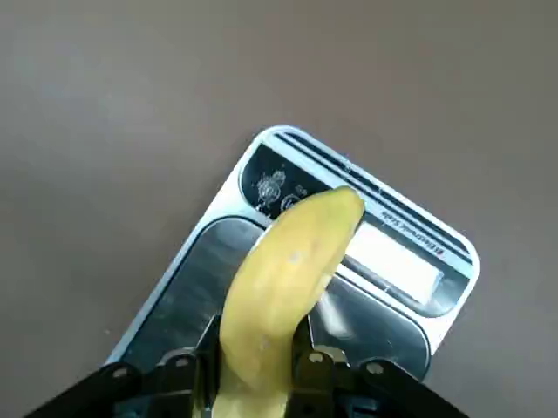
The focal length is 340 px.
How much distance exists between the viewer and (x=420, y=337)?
18.1 cm

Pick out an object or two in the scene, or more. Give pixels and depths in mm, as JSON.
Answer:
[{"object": "banana", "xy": [288, 269], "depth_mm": 133}, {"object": "scale", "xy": [174, 295], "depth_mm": 173}]

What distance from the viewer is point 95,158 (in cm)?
19.8

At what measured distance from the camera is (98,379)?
101mm

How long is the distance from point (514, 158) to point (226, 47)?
194mm

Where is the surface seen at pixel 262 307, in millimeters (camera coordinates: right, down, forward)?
(-7, 38, 130)

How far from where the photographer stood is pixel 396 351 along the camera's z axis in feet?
0.588

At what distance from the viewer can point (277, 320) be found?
0.424 ft

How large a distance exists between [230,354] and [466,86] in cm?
21.0

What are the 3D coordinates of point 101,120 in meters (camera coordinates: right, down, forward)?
(-0.107, -0.054, 0.200)

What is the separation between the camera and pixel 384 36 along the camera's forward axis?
212mm

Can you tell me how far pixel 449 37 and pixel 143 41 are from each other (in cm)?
19.2

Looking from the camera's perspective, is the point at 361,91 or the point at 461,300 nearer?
the point at 461,300

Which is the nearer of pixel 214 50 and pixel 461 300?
pixel 461 300

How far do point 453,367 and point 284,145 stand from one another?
166 millimetres

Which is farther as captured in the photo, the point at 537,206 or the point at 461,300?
the point at 537,206

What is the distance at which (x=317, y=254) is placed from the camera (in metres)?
0.137

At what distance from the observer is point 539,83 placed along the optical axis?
0.216 m
